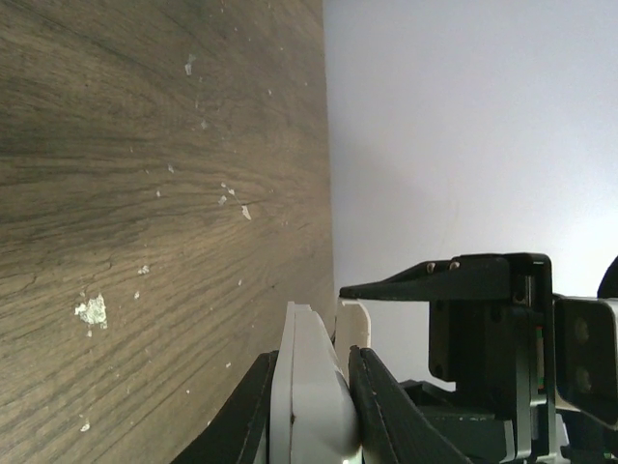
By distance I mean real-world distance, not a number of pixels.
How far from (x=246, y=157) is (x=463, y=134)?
1.718 ft

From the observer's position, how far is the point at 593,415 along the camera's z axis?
0.139 metres

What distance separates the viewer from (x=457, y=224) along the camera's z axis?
2.542ft

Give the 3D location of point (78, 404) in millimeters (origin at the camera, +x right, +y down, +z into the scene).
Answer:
(-120, 87, 191)

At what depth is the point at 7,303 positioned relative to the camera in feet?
0.518

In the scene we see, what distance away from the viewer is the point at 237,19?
375 millimetres

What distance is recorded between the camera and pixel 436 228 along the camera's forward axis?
786mm

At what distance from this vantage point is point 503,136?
731 mm

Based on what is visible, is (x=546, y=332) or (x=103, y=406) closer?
(x=546, y=332)

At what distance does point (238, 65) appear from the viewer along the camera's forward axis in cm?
37.8

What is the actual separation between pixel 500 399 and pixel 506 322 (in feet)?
0.124

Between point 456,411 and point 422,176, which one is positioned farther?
point 422,176

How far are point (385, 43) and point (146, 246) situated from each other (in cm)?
69.4

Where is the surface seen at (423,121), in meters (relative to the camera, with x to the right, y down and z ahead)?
(0.223, -0.230, 0.760)

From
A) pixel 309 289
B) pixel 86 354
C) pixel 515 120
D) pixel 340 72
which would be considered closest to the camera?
pixel 86 354

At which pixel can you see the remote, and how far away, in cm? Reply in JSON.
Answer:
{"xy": [309, 388], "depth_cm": 6.9}

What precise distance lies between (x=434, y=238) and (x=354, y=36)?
0.445 meters

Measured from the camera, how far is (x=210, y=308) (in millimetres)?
319
